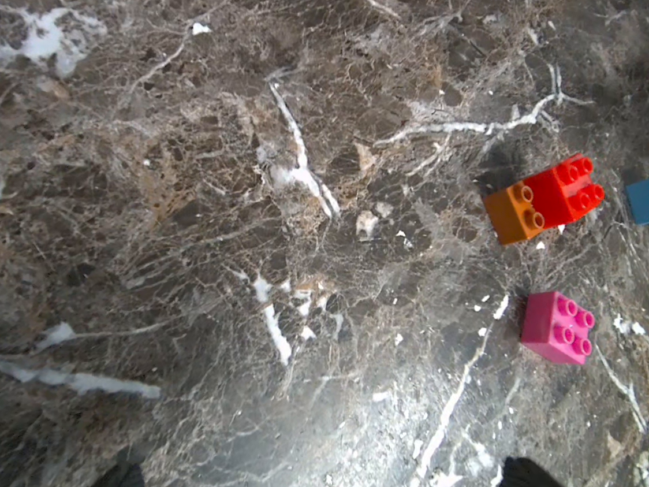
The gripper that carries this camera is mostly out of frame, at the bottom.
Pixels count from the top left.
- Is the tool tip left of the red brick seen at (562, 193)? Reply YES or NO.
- YES
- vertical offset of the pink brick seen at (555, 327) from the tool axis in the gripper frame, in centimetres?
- down by 5.1 cm
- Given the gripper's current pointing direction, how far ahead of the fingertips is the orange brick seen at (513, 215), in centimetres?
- 15.7 cm
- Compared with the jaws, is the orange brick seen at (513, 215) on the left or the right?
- right
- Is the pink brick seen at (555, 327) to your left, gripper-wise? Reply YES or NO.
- NO
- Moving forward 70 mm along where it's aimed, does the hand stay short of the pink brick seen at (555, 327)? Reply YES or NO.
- YES
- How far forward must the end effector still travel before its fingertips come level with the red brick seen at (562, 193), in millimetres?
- 152 mm
